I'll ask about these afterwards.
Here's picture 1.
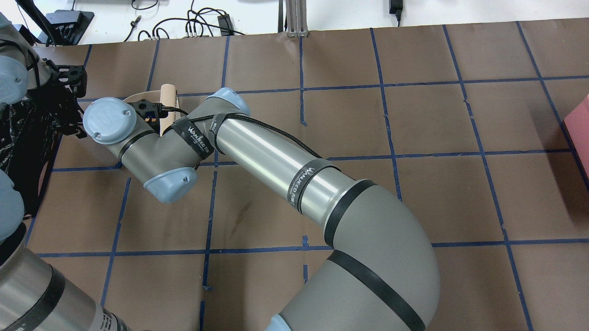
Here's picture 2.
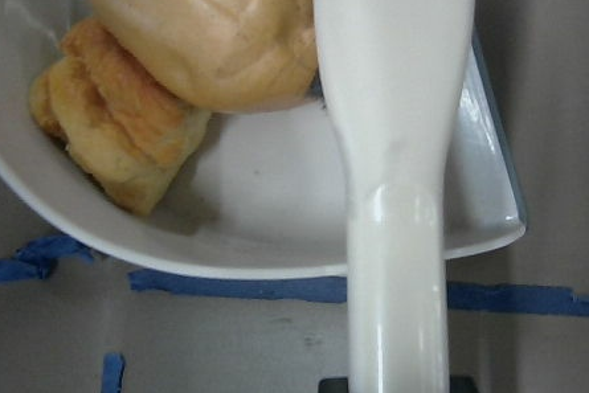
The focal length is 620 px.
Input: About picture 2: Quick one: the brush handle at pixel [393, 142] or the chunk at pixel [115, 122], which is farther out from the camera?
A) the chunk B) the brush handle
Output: A)
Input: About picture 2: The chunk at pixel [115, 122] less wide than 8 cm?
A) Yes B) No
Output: A)
